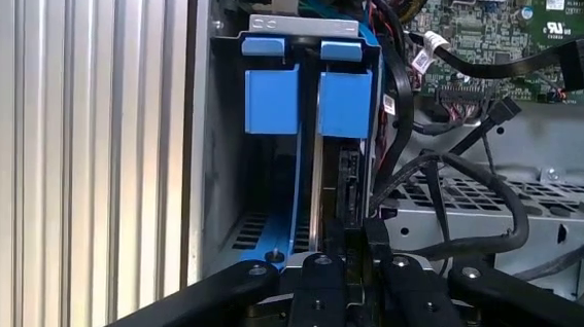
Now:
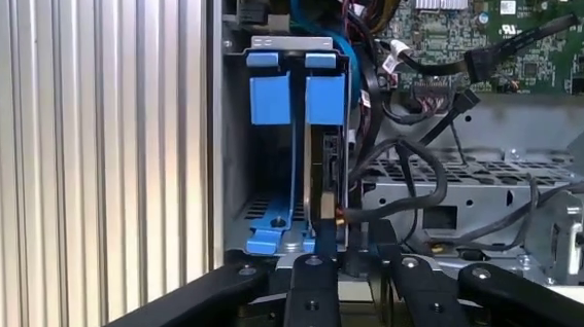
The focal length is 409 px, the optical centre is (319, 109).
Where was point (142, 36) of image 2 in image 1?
[122, 19]
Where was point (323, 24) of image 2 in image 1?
[340, 9]
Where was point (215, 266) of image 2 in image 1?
hidden
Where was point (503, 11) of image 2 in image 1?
[549, 6]
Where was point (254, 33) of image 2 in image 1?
[254, 12]
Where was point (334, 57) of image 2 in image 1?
[359, 47]
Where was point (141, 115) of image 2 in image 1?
[117, 112]
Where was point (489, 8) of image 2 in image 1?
[533, 2]
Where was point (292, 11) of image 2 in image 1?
out of view
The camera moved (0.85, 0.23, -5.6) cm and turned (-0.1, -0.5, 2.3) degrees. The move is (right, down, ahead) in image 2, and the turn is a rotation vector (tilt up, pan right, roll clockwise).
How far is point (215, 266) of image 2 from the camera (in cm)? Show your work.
Match in image 1: hidden, so can't triangulate
Depth by eye ~ 21.8 cm
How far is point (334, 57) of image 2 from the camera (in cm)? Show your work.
Match in image 1: (359, 47)
Lens distortion: small
Corrected for the turn = (359, 47) rotated by (0.1, 0.5, -2.3) degrees = (360, 45)
Disparity in x = 360 - 334 = 26 px
Pixels from centre = 360 - 319 = 41 px
Depth = (focal length * move right - pixels from centre * move ahead) / disparity = (409 * 0.85 - 41 * (-5.6)) / 26 = (347.65 - (-229.6)) / 26 = 577.25 / 26 = 22.2 cm
